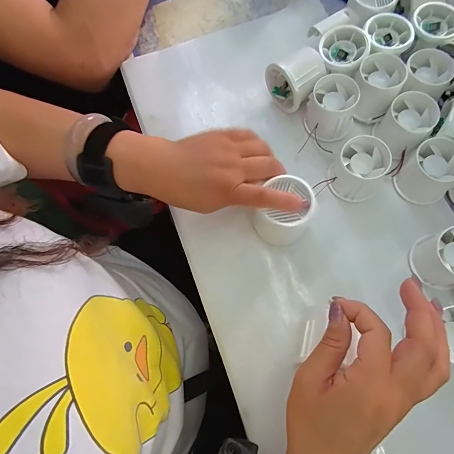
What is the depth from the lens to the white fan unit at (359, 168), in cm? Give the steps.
Edges: (377, 138), (340, 199)
Actual size across the line of sight ≈ 7.8 cm
Size in the image = √((377 - 340)² + (199 - 138)²) = 71 px
Focal length ≈ 310 px
Depth = focal length × actual size / size in the image = 310 × 7.8 / 71 = 34.1 cm
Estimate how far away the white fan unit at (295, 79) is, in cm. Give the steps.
Edges: (269, 93), (324, 65)
Actual size across the line of sight ≈ 7.5 cm
Size in the image = √((324 - 269)² + (93 - 65)²) = 62 px
Depth = focal length × actual size / size in the image = 310 × 7.5 / 62 = 37.5 cm
